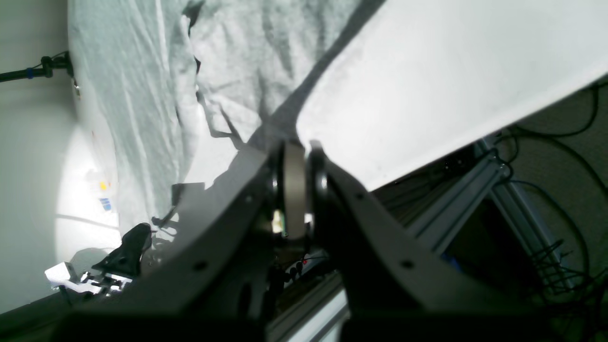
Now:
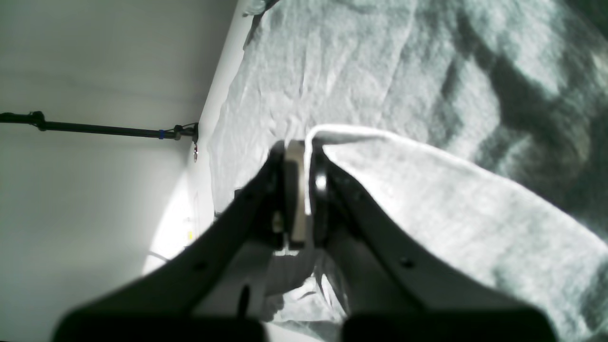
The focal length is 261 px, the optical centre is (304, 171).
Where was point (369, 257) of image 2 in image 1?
on the gripper
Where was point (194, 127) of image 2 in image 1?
[65, 56]
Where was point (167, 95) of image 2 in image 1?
[18, 26]
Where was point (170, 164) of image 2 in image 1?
[52, 115]
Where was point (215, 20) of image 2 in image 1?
out of view
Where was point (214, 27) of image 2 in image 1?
out of view
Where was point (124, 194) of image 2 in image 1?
[2, 159]
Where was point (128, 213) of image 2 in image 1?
[15, 180]
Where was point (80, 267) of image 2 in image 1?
out of view
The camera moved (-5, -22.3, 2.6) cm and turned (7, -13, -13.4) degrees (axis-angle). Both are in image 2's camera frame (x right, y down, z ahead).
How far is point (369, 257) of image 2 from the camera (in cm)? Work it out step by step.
Match in image 1: it moves with the camera, so can't triangulate
Depth by eye ≈ 6.4 cm
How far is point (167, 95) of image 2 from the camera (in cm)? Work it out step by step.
Match in image 1: (18, 26)
Lens distortion: too large to triangulate
Depth by eye ≈ 98.2 cm
